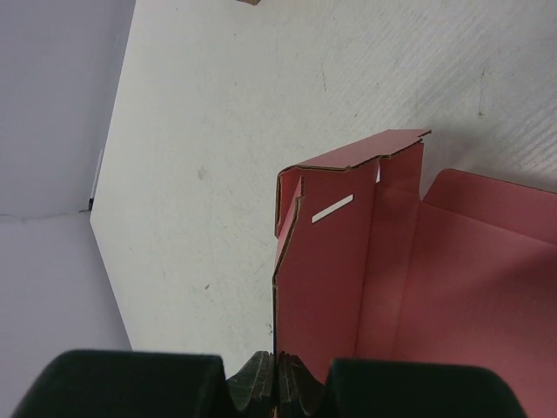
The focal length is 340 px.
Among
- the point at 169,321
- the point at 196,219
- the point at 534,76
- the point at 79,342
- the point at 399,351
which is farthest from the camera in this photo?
the point at 79,342

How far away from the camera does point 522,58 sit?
136 millimetres

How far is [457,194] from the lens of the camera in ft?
0.520

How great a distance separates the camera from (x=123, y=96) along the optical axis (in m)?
0.508

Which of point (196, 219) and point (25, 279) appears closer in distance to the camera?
point (196, 219)

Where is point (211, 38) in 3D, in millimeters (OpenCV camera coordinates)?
(-58, -152, 307)

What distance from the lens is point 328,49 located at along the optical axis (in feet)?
0.676

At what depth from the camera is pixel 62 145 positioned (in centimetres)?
64.7

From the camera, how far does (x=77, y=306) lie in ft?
2.332

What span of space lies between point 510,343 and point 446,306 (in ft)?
0.095

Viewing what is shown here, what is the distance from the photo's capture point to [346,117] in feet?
0.668

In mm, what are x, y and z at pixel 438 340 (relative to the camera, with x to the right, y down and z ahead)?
(82, 67, 172)

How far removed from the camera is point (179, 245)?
0.430 meters

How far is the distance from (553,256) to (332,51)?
0.153 meters

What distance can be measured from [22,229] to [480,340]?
2.854 ft

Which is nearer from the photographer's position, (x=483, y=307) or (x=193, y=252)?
(x=483, y=307)

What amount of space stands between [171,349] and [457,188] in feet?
1.624

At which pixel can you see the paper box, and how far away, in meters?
[383,287], 0.192 meters
